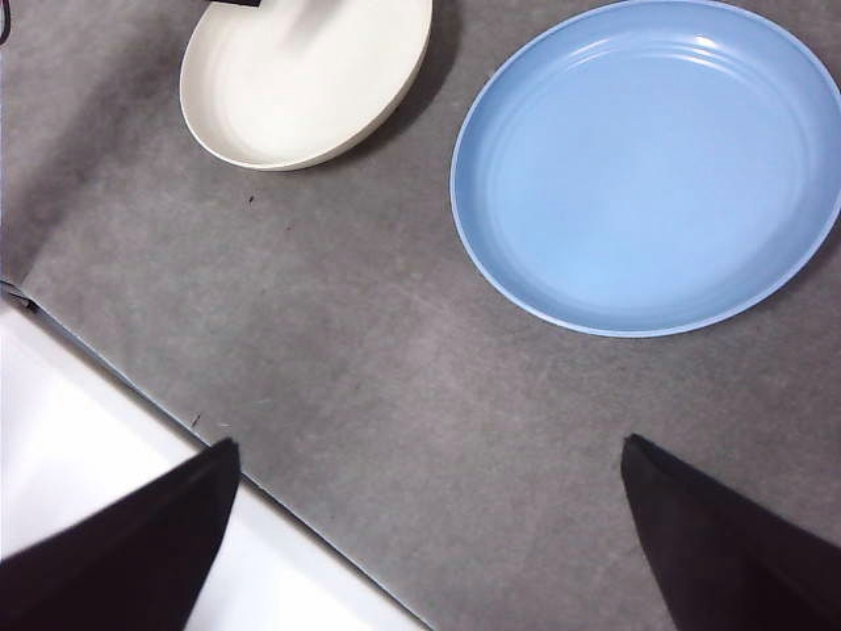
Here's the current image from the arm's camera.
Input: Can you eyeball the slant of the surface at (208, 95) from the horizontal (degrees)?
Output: 34
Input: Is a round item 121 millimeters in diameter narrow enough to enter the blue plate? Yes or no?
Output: yes
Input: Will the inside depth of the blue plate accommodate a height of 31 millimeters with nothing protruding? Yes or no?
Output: no
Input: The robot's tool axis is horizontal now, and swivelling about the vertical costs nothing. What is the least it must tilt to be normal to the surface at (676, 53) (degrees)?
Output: 89
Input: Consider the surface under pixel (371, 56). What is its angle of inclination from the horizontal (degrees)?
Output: 4
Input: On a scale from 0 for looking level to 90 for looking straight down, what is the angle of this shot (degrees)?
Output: 64
